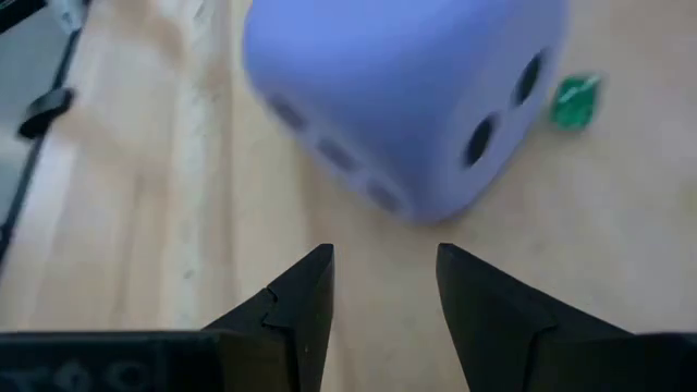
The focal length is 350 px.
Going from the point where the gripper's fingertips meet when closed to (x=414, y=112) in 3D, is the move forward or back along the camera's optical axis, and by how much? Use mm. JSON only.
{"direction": "back", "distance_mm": 26}

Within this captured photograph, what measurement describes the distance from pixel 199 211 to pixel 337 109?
0.133 metres

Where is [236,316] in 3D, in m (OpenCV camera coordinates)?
(-0.020, 0.021, 0.063)

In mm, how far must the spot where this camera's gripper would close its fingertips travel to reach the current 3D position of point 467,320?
33

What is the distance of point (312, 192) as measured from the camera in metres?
0.171

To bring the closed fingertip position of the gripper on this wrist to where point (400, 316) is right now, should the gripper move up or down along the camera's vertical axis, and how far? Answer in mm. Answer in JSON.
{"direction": "down", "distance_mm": 25}

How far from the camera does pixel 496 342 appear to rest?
71mm

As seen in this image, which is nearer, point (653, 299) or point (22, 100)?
point (653, 299)

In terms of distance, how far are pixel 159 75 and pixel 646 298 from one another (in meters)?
0.315

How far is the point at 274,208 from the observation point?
175 millimetres

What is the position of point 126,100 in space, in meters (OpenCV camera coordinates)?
(-0.173, -0.076, 0.274)

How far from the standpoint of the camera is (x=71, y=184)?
250mm

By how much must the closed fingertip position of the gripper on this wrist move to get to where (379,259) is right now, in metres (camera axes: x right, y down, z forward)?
(0.001, 0.006, 0.034)

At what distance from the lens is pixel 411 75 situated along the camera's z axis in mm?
80

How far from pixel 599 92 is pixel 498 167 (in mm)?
54

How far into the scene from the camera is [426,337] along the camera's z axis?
125 mm

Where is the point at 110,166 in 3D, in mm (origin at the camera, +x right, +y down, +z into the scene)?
(-165, -22, 242)

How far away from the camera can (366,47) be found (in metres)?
0.080

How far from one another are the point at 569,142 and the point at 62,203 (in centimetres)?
30.5

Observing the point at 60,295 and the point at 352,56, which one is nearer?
the point at 352,56

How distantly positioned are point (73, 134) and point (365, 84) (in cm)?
30.1

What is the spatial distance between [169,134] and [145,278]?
0.098 meters

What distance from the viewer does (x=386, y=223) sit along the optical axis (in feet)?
0.490

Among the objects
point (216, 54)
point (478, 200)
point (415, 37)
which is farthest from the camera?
point (216, 54)

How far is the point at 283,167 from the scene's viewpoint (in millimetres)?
184

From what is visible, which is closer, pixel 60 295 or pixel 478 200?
pixel 478 200

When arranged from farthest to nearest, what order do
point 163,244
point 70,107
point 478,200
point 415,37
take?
point 70,107
point 163,244
point 478,200
point 415,37
